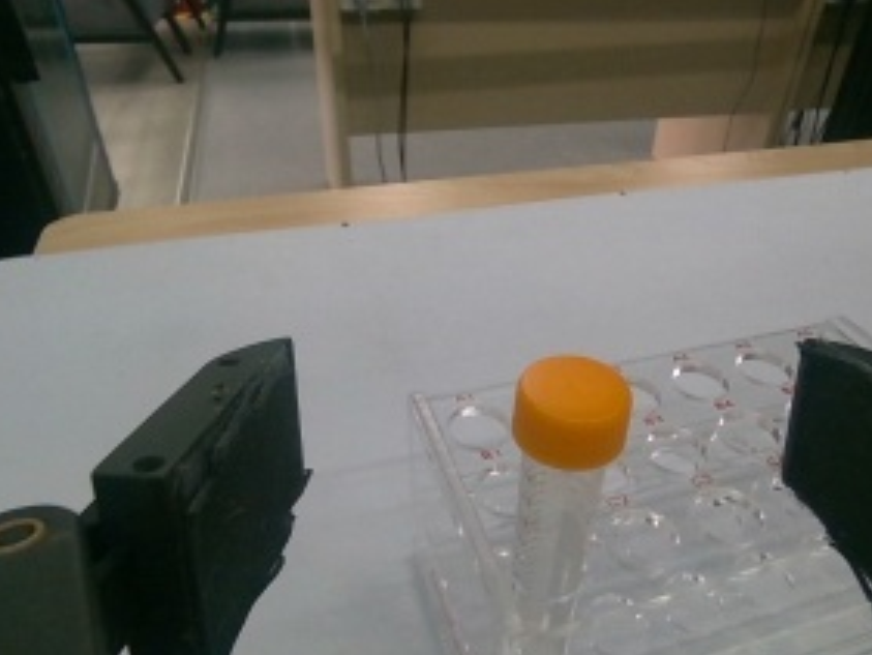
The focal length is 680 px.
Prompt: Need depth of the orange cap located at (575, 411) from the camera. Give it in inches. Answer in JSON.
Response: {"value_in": 4.6}

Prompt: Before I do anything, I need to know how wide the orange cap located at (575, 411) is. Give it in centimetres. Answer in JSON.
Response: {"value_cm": 2.0}

